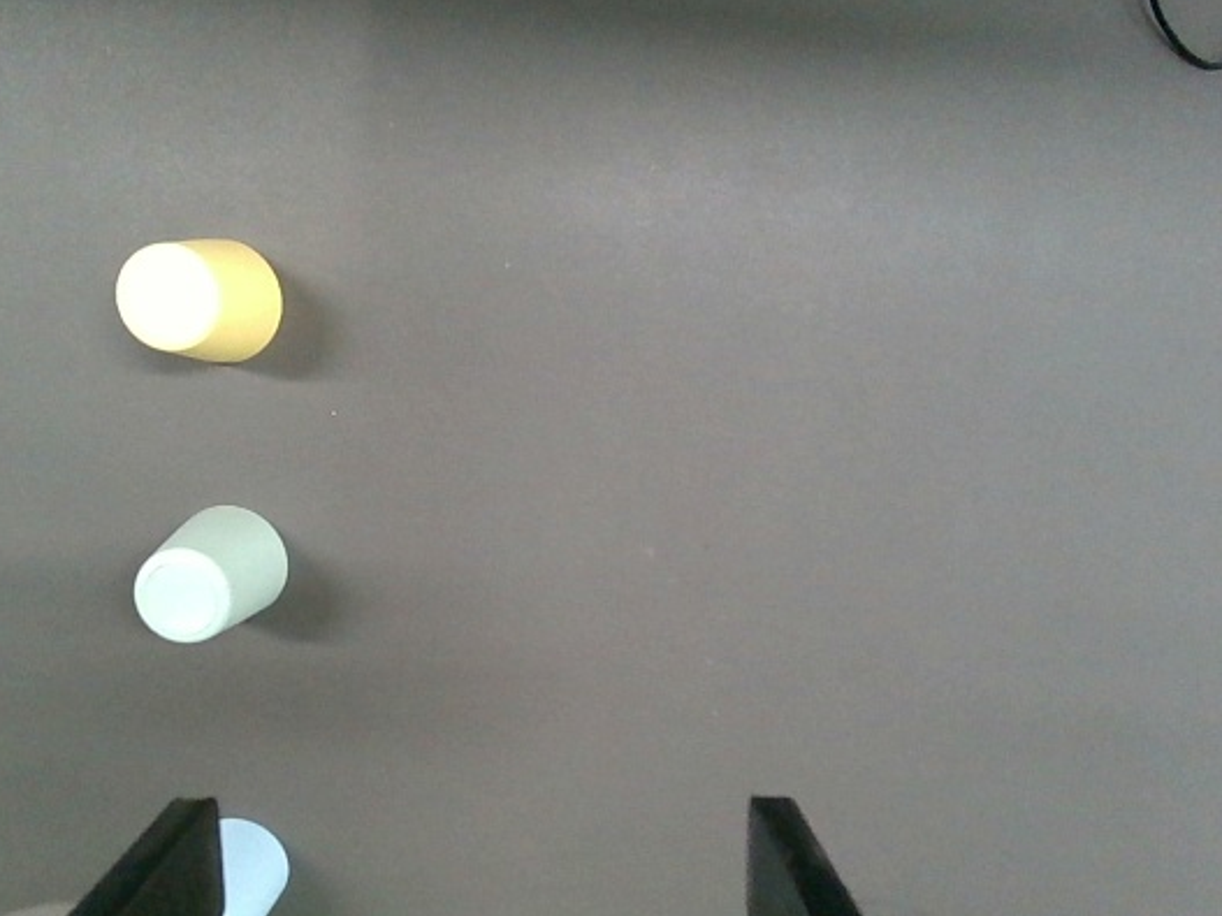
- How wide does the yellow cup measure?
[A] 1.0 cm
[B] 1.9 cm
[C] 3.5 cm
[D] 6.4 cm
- D
